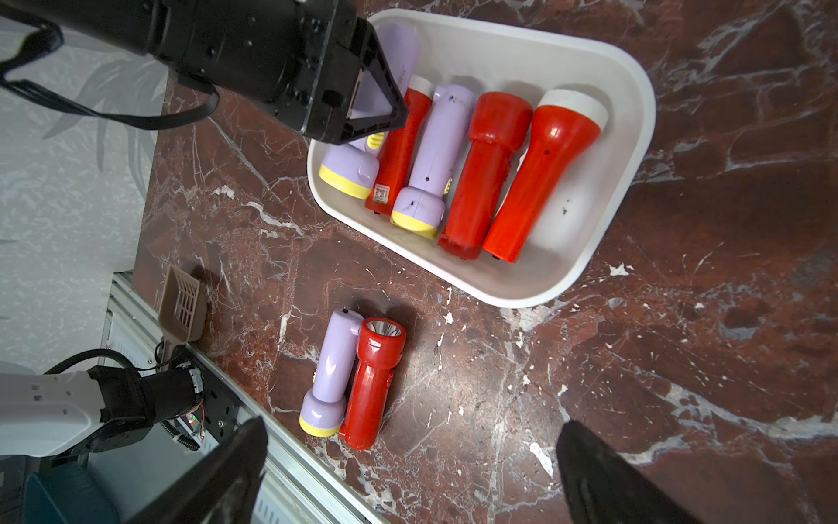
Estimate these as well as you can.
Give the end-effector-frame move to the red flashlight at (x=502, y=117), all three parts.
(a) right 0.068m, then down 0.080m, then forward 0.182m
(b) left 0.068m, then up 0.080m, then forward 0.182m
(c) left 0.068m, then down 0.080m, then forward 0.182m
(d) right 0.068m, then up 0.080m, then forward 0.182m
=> d
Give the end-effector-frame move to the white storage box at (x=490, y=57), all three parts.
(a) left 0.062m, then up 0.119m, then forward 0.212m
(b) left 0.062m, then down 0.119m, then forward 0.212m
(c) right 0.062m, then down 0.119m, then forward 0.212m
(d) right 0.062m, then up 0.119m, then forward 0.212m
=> d
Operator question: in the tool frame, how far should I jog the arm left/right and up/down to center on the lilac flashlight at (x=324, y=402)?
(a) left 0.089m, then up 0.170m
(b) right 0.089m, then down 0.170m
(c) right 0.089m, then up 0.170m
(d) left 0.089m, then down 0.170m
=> d
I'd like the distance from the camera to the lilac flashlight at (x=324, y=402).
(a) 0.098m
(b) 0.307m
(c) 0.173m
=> b
